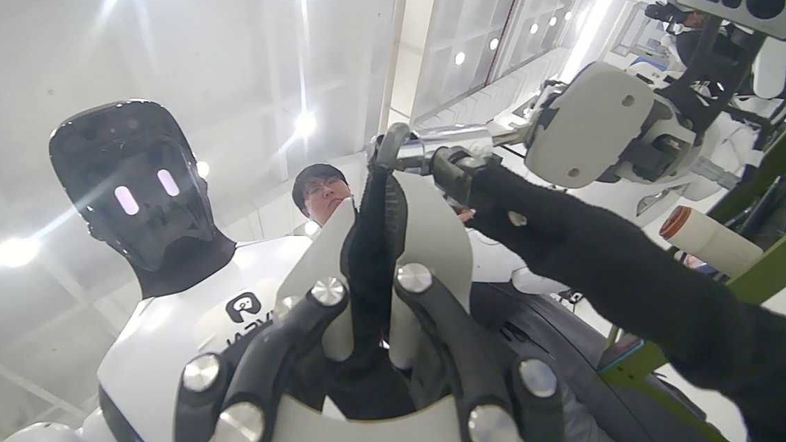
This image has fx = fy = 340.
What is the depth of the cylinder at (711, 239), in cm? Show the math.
Real size: about 7.2 cm
Edges: (700, 259), (721, 224)
Apparent size = sqrt((721 - 700)^2 + (259 - 224)^2) = 41 px
Depth = focal length * real size / apparent size = 340 * 7.2 / 41 = 59.7 cm
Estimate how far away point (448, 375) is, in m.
0.068
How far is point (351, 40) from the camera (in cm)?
475.6
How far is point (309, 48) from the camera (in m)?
4.411
